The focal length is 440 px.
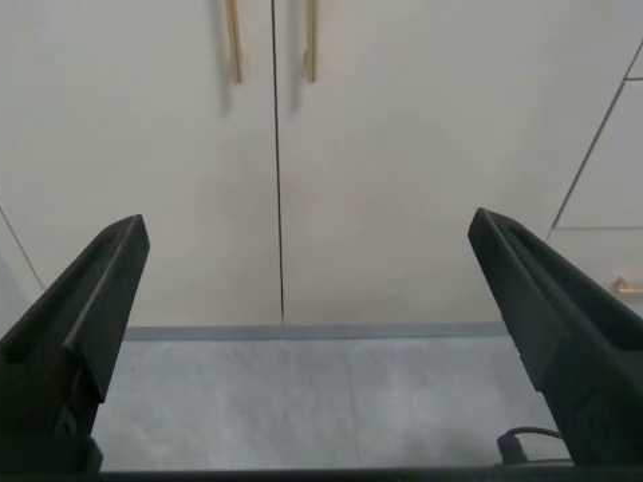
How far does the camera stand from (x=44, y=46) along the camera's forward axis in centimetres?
45.3

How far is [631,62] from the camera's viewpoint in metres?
0.535

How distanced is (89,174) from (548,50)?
586 millimetres

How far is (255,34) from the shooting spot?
1.545 ft

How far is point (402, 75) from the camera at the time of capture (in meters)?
0.516

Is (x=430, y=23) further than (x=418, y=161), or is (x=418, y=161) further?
(x=418, y=161)

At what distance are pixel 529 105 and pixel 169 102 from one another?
0.439m

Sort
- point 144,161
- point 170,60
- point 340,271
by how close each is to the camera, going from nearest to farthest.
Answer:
1. point 170,60
2. point 144,161
3. point 340,271

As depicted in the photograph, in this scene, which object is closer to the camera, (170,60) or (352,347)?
(170,60)

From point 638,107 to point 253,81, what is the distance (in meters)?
0.474

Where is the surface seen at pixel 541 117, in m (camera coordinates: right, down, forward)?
(0.272, -0.154, 0.566)

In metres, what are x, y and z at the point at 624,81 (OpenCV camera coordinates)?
(0.357, -0.189, 0.546)

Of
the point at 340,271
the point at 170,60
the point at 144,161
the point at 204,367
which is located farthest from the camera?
the point at 204,367

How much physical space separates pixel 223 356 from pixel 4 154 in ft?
1.720

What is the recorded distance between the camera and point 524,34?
19.65 inches

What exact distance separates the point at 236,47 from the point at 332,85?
122 millimetres

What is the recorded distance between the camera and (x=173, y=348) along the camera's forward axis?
857mm

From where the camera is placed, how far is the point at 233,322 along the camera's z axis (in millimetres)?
773

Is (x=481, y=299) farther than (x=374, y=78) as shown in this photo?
Yes

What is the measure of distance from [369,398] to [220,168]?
1.654 ft

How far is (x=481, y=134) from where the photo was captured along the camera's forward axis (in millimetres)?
574

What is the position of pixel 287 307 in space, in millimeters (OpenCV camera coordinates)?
(-63, 118, 761)

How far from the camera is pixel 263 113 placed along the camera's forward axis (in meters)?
0.530
